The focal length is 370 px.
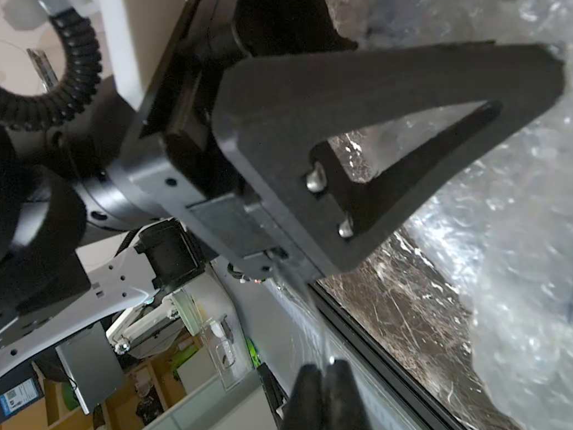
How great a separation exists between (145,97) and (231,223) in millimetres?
39

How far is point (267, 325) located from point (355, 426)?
67.8 centimetres

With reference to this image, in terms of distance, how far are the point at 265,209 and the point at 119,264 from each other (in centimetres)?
44.3

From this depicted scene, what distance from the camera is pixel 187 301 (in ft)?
3.205

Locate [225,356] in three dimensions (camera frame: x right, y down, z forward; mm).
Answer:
(-147, 324, 996)

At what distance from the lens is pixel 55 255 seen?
0.462 feet

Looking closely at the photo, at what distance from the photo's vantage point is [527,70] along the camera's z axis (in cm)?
7.7

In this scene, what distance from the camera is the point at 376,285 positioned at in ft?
1.006

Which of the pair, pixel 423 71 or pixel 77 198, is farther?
pixel 77 198

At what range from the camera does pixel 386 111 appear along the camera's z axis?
81 millimetres

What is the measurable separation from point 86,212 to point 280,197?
0.299 feet

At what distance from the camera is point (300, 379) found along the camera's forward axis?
0.300 feet

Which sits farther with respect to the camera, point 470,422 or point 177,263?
point 177,263

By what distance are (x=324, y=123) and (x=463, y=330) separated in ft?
0.672

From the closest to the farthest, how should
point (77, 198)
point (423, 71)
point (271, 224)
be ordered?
point (423, 71) → point (271, 224) → point (77, 198)

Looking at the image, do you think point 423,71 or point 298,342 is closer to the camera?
point 423,71

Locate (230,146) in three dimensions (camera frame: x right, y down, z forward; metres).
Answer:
(-0.011, -0.013, 0.077)

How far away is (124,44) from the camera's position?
98mm

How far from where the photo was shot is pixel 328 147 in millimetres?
97

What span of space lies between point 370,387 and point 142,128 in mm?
391

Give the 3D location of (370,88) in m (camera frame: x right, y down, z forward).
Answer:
(0.018, -0.026, 0.077)

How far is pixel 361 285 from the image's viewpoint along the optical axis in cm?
33.0

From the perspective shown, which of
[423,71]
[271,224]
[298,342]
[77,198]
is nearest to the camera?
[423,71]
